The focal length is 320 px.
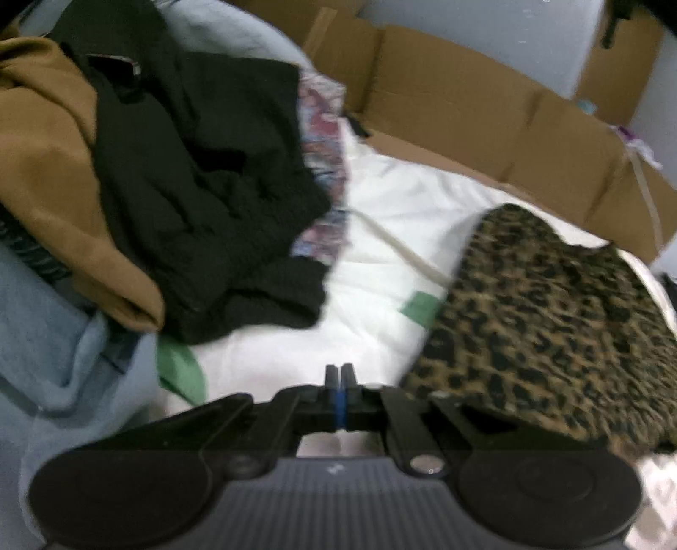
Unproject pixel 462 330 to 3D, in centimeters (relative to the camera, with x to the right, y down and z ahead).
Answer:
(9.6, 2.8, 22.4)

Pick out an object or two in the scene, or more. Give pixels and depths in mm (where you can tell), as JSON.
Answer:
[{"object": "white bedding", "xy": [381, 237], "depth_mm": 293}, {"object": "tan garment", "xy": [47, 178]}, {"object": "black crumpled garment", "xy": [203, 186]}, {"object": "leopard-print garment", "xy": [546, 313], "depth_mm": 265}]

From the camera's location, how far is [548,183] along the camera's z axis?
47.4 centimetres

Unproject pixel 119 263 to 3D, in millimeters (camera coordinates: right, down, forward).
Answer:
(-93, -13, 111)

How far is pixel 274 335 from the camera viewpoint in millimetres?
210

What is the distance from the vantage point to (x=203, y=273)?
0.560ft

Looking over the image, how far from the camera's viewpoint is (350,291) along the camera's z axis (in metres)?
0.255

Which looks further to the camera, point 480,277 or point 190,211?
point 480,277

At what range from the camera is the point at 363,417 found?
0.090m

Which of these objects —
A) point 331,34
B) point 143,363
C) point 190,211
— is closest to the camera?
point 143,363

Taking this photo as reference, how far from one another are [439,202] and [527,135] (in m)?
0.290

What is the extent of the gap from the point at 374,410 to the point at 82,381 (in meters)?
0.134

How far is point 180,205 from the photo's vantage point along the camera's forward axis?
0.554ft

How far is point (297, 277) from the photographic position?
0.222 m

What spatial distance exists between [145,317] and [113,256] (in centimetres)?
3.2

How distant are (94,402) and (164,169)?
142 millimetres

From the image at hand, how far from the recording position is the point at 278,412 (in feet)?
0.264

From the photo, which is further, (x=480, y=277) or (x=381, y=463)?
(x=480, y=277)
